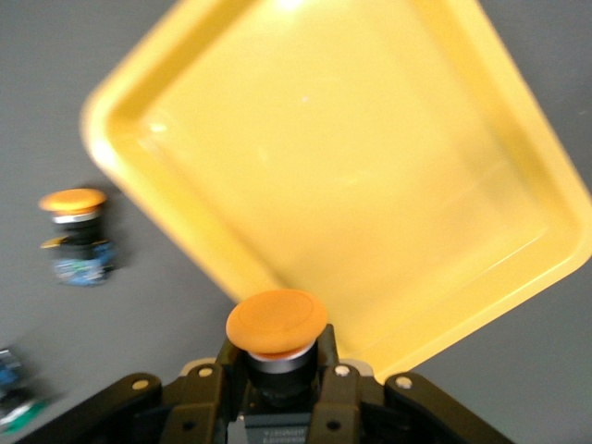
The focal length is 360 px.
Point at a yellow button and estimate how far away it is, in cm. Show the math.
Location: (276, 323)
Edge pixels: (231, 341), (322, 304)
Size in the image = sqrt((322 - 231)^2 + (341 - 304)^2) = 98 px
Physical size: about 3.7 cm
Distance = focal length * physical size / size in the image = 360 * 3.7 / 98 = 13.6 cm
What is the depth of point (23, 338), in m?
0.355
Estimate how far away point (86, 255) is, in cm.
29.4
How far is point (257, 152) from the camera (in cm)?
28.4
